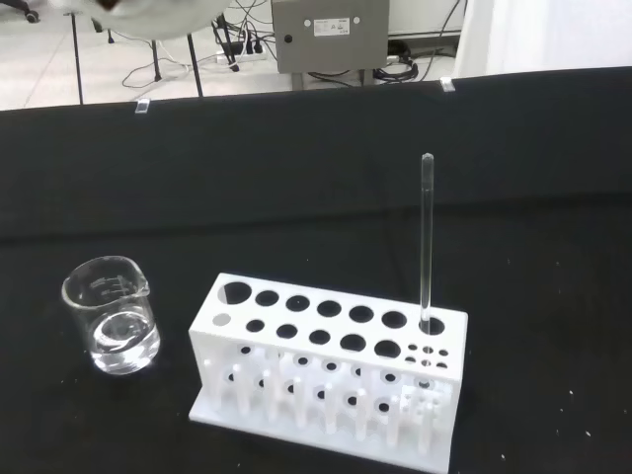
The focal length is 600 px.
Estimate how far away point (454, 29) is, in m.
2.772
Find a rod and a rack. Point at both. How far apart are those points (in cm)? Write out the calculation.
Rod: pixel (425, 242), depth: about 45.6 cm
Rack: pixel (326, 380), depth: about 53.7 cm
Difference in the image plane: about 14.4 cm
Depth difference = 53.7 - 45.6 = 8.1 cm
Total distance = sqrt(difference in the image plane^2 + depth difference^2) = sqrt(14.4^2 + 8.1^2) = 16.5 cm
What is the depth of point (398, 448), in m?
0.513
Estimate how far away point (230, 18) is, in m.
2.888
